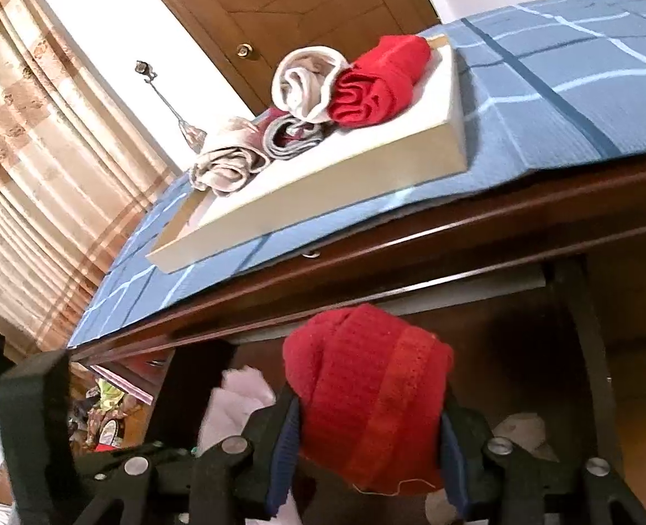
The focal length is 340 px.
Prompt: camera distance: pixel x=304, y=9 less than pixel x=537, y=117? Write 1 for yes and 0 for no.
Response: 0

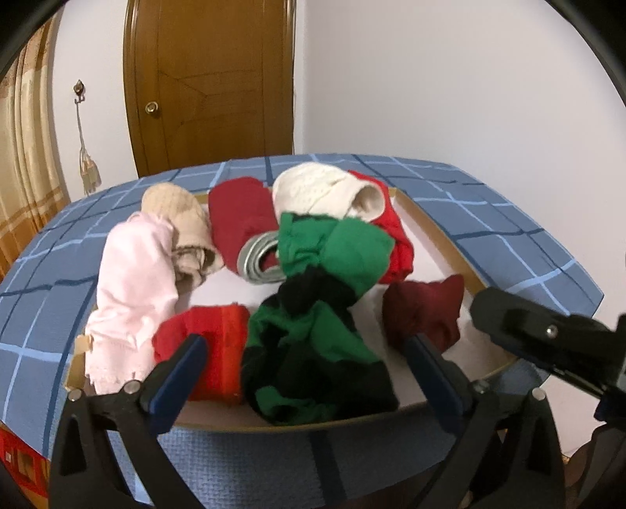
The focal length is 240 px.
Prompt: camera distance: pixel x=459, y=105 less than pixel x=303, y=116? Write 1 for yes and 0 for no.
Response: 1

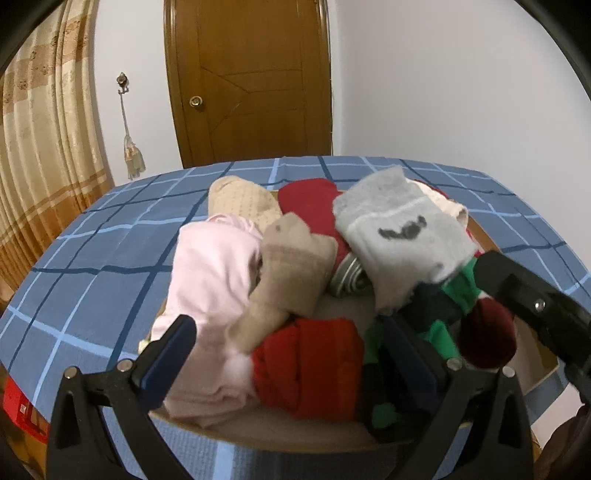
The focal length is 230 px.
Prompt: camera distance: pixel x=437, y=367 less than pixel x=401, y=237? Write 1 for yes and 0 for no.
Response: 1

